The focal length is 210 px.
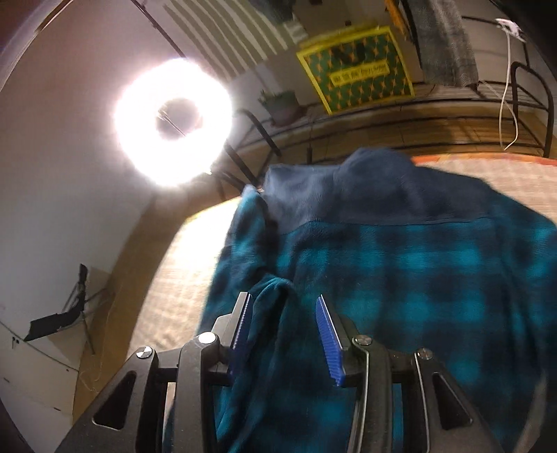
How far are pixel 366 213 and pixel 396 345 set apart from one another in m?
0.150

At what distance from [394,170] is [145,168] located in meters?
0.516

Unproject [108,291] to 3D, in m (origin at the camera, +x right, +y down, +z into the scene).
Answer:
(-1.730, 0.528, 1.629)

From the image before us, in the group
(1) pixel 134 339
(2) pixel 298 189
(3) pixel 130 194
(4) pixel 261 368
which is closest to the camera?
(4) pixel 261 368

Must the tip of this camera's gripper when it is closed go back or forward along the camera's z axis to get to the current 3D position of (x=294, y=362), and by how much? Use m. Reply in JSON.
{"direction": "forward", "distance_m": 0.058}

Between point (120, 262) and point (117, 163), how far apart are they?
1.089 metres

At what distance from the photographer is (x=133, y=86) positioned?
313 millimetres

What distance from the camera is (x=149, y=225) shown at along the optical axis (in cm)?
179.6

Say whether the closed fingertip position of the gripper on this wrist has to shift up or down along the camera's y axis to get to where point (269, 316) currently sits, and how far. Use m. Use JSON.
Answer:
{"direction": "down", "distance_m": 0.043}

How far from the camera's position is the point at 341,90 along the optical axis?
0.570 m

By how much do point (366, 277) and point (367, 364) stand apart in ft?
0.504

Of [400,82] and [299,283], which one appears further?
[400,82]

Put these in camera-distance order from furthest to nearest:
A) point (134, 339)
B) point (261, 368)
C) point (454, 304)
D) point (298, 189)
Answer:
1. point (134, 339)
2. point (298, 189)
3. point (261, 368)
4. point (454, 304)

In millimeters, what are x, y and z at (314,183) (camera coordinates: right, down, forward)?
(51, -79, 290)

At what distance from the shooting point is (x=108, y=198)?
1738 millimetres

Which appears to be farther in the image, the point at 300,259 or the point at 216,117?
the point at 216,117

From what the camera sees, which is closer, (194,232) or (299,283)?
(299,283)

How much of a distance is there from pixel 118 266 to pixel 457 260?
98.67 inches

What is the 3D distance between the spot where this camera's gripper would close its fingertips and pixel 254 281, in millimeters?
119

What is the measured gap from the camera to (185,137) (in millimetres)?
448

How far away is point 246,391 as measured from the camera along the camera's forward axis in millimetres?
183

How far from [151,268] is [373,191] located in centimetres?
148.7

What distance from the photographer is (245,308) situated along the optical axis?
103 millimetres

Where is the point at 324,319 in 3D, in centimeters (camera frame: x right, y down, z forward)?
(2.2, 3.7, 9.4)

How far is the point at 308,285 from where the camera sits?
230mm

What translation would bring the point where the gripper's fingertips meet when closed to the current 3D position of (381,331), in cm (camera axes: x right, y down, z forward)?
(9.4, 4.7, 3.7)

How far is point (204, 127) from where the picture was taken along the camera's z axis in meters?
0.452
